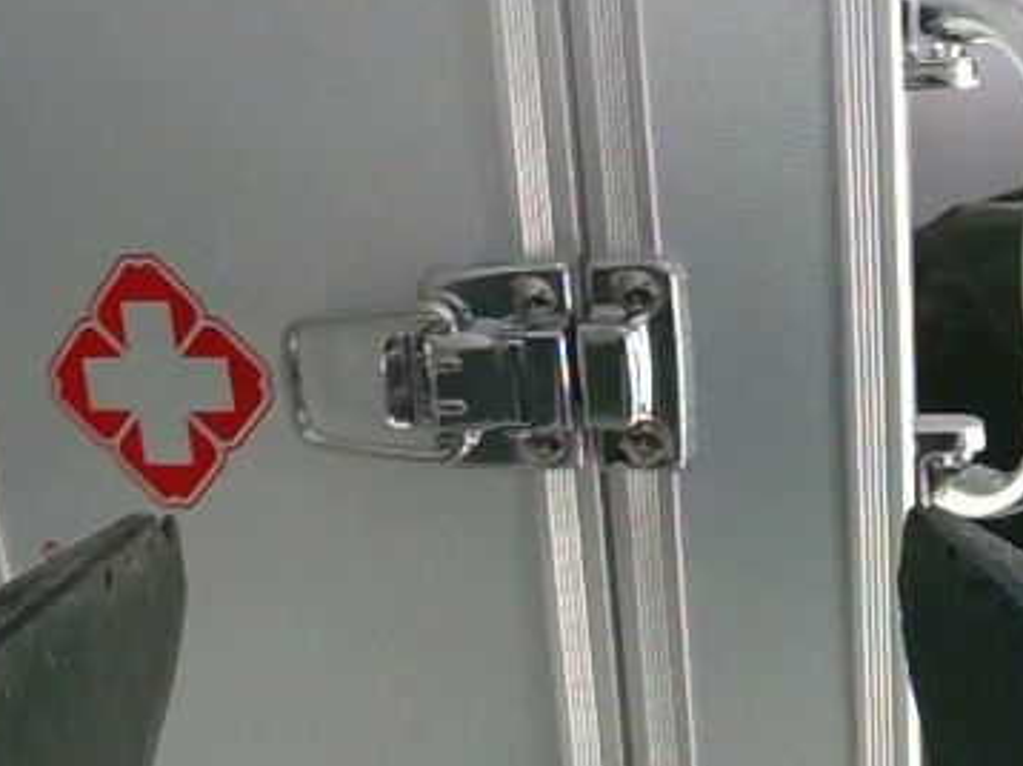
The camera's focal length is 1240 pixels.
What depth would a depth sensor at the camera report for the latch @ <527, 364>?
~172 mm
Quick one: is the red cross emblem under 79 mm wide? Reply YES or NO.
YES
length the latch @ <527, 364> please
~60 mm
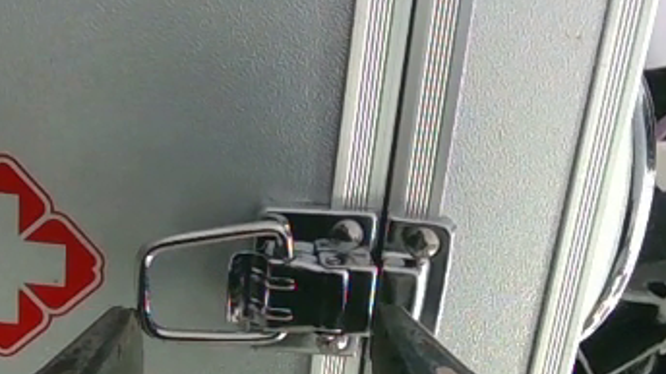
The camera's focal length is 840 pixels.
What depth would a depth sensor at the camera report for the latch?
~137 mm
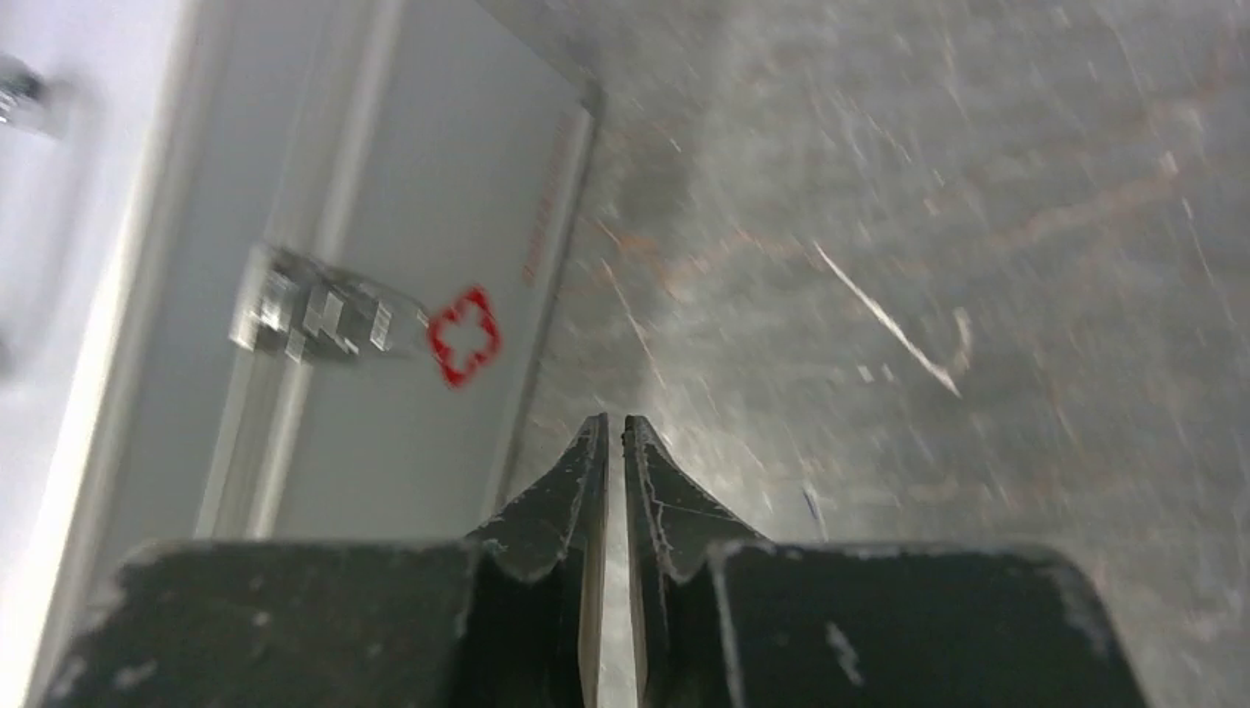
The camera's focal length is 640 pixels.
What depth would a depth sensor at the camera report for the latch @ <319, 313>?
~188 mm
